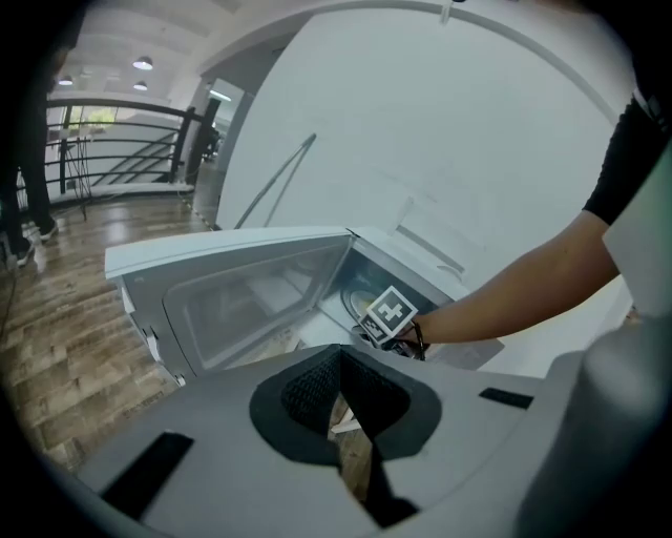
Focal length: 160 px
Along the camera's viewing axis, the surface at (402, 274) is 314 millimeters out.
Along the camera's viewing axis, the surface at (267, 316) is 258 millimeters out.
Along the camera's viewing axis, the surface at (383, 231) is 617 millimeters out.
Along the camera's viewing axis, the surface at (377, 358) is 84 millimeters out.
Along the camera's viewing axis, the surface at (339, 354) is 96 millimeters out.
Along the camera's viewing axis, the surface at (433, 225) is 527 millimeters out.
